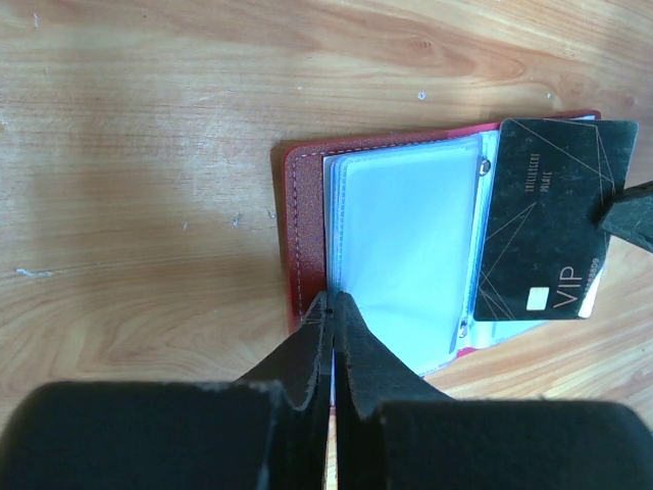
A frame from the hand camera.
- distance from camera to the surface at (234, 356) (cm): 14.4
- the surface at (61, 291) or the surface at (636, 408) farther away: surface at (636, 408)
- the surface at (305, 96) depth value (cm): 13.0
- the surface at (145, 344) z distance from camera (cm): 12.8
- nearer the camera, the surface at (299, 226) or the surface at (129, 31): surface at (129, 31)
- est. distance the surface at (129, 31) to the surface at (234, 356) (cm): 9.7
